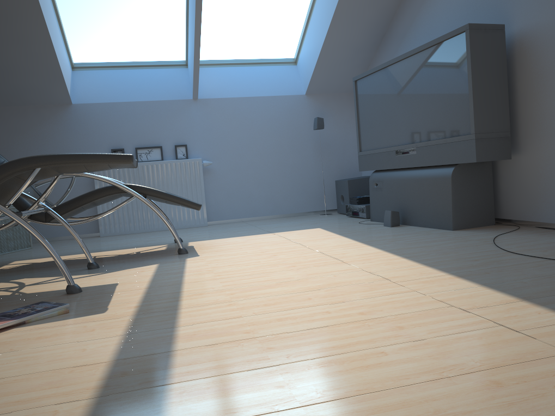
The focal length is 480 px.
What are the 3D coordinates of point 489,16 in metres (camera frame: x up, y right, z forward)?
(1.46, 1.62, 3.68)

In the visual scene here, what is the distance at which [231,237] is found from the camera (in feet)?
14.3

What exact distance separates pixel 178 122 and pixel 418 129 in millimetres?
2889

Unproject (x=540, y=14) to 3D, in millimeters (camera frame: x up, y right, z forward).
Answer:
(1284, 1749, 3211)

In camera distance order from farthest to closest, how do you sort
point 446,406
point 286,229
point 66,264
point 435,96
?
point 286,229 → point 435,96 → point 66,264 → point 446,406

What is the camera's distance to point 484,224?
12.1 feet

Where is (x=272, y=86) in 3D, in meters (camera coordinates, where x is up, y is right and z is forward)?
(1.50, -0.06, 5.99)

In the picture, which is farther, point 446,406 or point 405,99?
point 405,99

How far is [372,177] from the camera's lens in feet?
15.3

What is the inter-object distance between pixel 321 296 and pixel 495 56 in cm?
241

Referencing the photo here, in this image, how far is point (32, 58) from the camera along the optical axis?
15.3 ft

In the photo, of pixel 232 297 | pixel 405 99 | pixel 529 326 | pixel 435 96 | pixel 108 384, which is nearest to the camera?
pixel 108 384

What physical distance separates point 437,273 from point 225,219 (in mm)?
3855

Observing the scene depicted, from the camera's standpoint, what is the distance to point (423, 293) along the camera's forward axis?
189cm

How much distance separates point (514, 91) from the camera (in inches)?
138

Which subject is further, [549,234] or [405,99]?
[405,99]

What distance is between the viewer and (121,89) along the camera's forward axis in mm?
5585

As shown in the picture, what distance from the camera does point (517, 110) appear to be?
350 centimetres

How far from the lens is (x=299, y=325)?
1.62 metres

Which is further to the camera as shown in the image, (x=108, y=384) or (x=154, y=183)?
(x=154, y=183)

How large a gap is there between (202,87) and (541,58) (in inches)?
146

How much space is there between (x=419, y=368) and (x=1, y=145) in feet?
17.5

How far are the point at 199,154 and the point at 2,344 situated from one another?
4.20 meters
